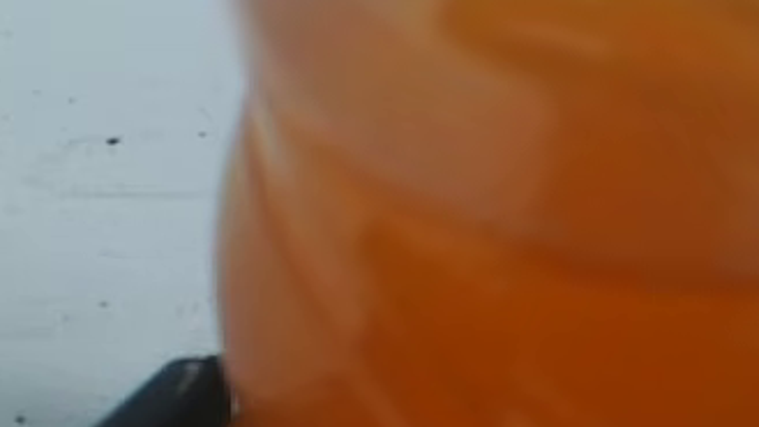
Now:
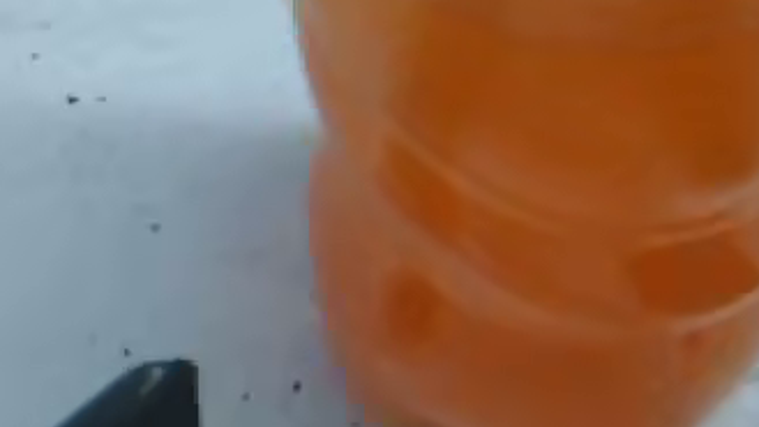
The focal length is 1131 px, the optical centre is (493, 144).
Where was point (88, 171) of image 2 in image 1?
out of view
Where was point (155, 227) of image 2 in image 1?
out of view
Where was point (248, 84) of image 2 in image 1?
[79, 367]
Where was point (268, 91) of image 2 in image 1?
[102, 380]
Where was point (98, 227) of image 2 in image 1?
out of view
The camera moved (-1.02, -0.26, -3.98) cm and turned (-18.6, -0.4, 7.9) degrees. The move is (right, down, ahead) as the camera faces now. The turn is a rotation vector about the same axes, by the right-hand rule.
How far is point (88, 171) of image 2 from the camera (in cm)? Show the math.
Same point in image 1: out of view, so can't triangulate
Depth by eye ≈ 17.8 cm
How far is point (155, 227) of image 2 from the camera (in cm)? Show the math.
Same point in image 1: out of view, so can't triangulate
Depth by eye ≈ 17.2 cm
